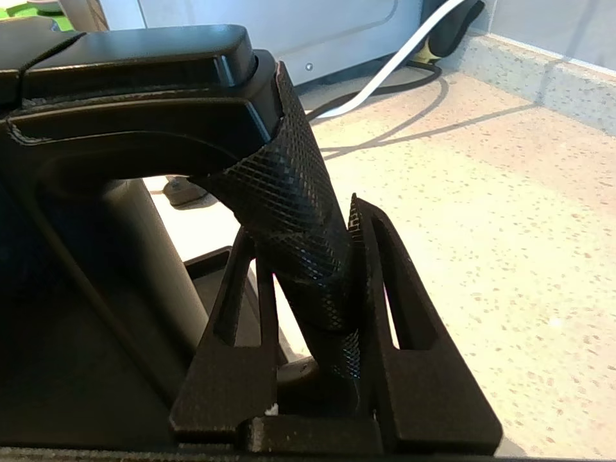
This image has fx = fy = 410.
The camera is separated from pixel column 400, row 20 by 51.6 centimeters.
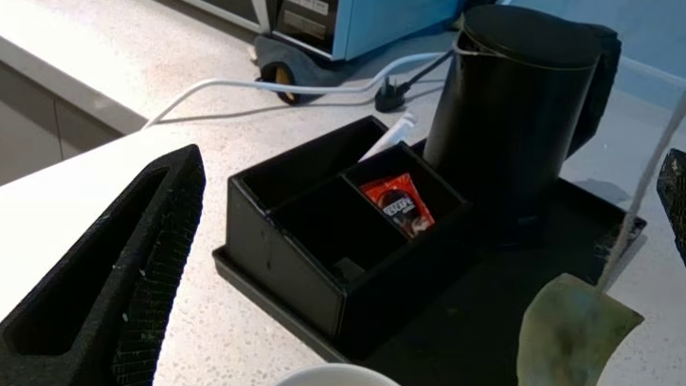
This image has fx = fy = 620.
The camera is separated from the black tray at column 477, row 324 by 45.7 centimeters.
